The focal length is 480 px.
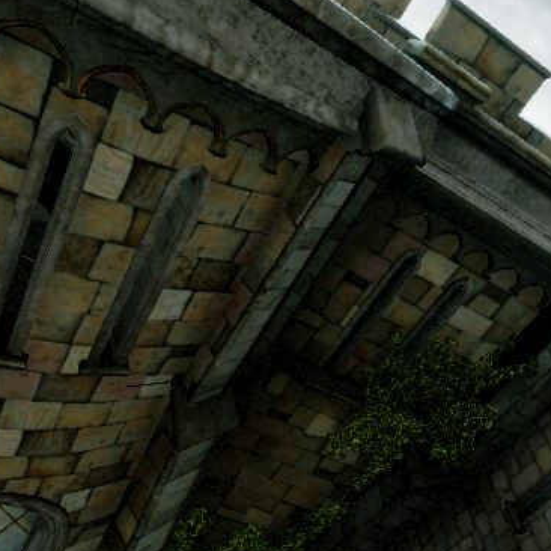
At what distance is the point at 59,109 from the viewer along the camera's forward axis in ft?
12.3

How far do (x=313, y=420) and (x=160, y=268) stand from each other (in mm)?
4769

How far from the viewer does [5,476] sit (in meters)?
5.91

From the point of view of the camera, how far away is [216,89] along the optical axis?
387 centimetres

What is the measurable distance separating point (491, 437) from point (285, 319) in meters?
3.78

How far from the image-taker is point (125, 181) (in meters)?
4.20

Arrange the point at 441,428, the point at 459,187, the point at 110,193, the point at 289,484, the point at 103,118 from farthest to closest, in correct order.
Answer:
the point at 289,484 → the point at 441,428 → the point at 459,187 → the point at 110,193 → the point at 103,118

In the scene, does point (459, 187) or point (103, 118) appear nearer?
point (103, 118)

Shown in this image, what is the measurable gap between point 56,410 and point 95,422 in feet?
1.76

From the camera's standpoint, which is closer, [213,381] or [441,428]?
[213,381]

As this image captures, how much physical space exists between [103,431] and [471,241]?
218 inches

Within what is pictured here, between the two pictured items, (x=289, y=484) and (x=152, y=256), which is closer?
(x=152, y=256)

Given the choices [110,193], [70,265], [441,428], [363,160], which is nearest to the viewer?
[110,193]

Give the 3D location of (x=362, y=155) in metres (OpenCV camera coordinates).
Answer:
(0.87, -1.18, 4.75)

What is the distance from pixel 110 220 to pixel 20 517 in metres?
8.30

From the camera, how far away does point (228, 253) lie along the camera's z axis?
5.23 m

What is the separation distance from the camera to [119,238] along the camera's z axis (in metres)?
4.52

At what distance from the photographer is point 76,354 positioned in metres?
5.22

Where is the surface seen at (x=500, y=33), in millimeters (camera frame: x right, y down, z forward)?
(4087, -4351, 8524)

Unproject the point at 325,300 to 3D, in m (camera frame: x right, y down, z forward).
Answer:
(0.80, 0.39, 7.34)

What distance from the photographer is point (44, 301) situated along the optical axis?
4.71 m

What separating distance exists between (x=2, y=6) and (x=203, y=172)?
1.71 meters

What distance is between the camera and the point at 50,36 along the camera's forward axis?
11.2 ft
